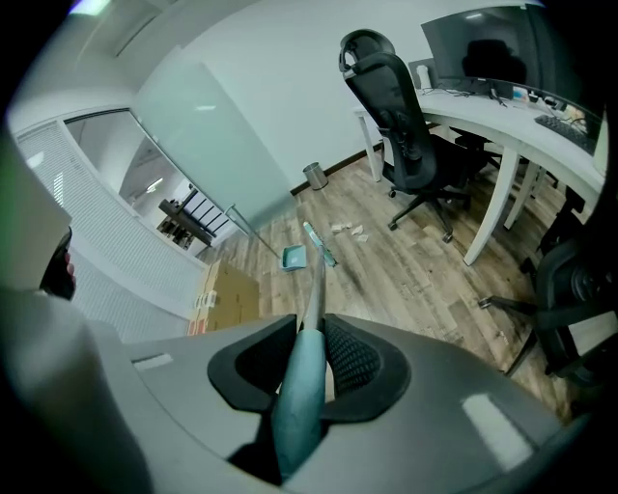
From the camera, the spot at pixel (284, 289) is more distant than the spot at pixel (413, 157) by 0.57 m.
